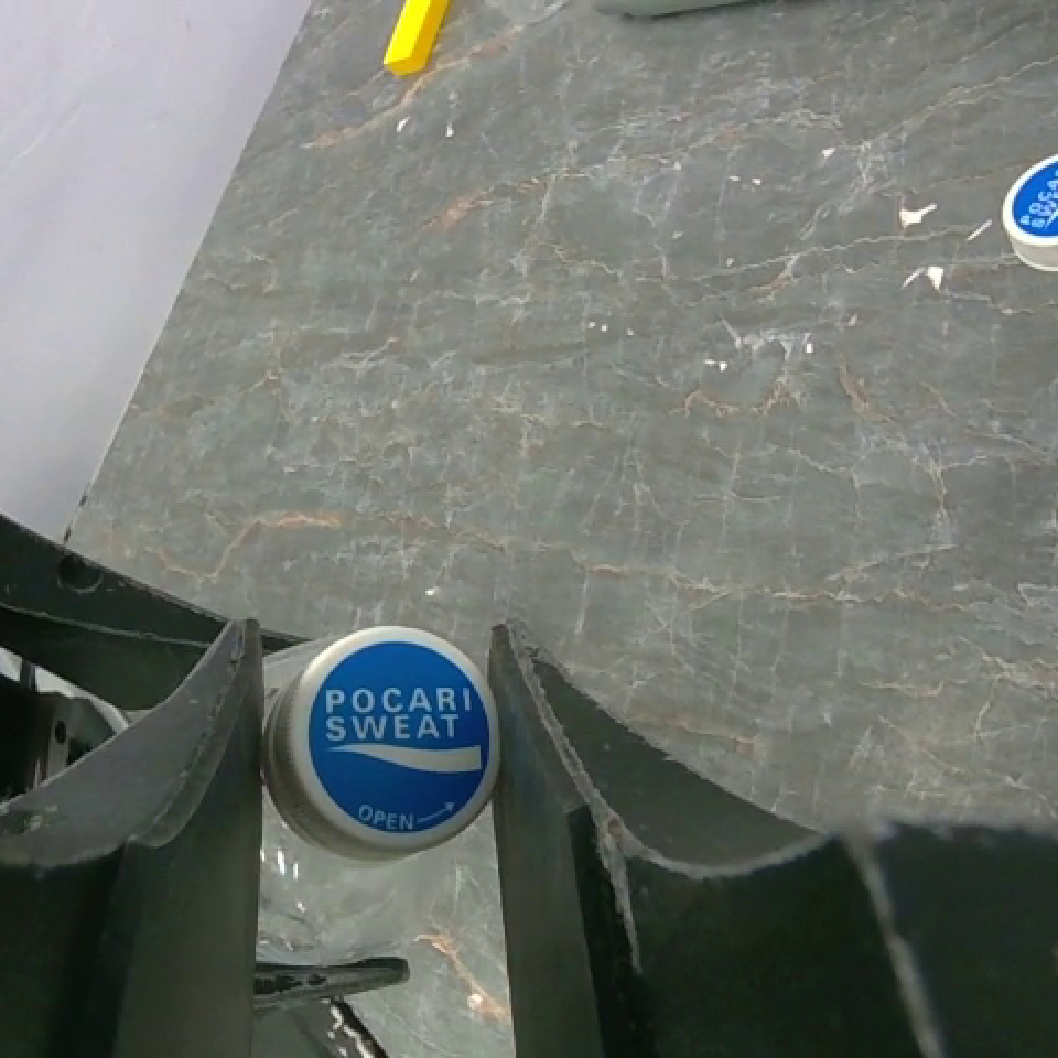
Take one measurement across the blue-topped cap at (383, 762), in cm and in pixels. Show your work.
Actual span ≈ 2.9 cm
Endpoints: (383, 627), (383, 856)
Apparent span = 856 − 627 = 229 px
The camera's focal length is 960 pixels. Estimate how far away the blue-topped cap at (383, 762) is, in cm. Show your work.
Depth = focal length × actual span ÷ apparent span = 960 × 2.9 ÷ 229 = 12.2 cm
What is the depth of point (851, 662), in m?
0.281
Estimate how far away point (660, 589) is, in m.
0.334
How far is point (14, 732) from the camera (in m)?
0.223
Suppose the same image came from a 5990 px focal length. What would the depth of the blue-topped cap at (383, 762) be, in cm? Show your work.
Depth = focal length × actual span ÷ apparent span = 5990 × 2.9 ÷ 229 = 75.9 cm
